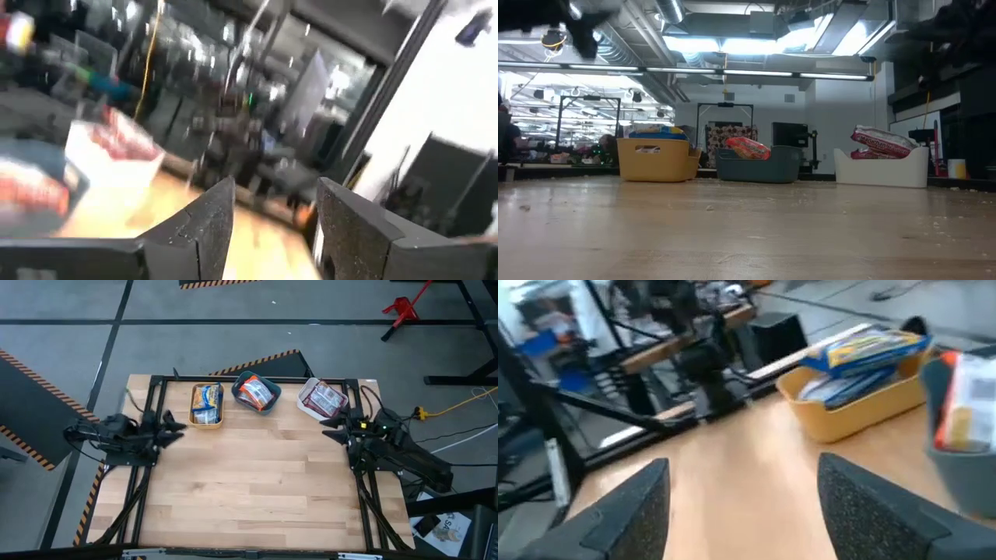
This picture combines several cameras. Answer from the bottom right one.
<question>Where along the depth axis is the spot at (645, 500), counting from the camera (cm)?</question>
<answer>Roughly 8.2 cm from the viewpoint.</answer>
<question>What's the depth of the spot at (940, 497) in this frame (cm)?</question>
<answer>It's roughly 39.3 cm from the lens.</answer>
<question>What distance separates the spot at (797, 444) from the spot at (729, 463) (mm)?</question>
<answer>Around 116 mm, point to point.</answer>
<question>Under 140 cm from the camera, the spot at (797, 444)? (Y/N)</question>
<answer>Y</answer>
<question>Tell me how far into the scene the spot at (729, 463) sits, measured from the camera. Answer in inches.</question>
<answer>Depth: 24.3 in.</answer>
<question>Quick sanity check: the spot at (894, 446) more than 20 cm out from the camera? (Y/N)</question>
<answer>Y</answer>
